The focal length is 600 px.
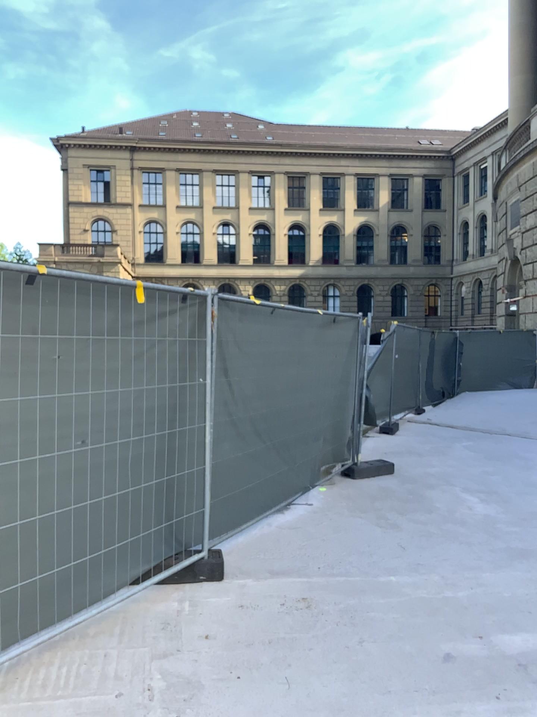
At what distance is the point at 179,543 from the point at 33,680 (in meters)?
1.59

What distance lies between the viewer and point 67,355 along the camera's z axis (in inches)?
130

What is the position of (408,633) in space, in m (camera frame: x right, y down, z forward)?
(0.80, 1.60, 3.40)

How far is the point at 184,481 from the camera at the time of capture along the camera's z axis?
443 centimetres

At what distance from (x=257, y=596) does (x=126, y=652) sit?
0.99 meters

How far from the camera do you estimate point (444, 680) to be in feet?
9.61

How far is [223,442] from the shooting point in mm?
4762

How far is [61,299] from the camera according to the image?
315cm

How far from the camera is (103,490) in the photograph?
3764mm

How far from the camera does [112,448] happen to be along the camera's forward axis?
379 centimetres

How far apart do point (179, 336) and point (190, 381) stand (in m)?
0.41

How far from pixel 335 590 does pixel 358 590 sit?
5.9 inches

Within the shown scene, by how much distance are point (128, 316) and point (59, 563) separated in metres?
1.46

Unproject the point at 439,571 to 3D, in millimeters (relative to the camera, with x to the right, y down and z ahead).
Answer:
(1230, 1579, 4297)

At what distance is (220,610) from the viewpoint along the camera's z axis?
3604 millimetres

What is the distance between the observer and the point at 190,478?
4.46 m

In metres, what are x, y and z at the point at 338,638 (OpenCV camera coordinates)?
(0.39, 1.59, 3.31)
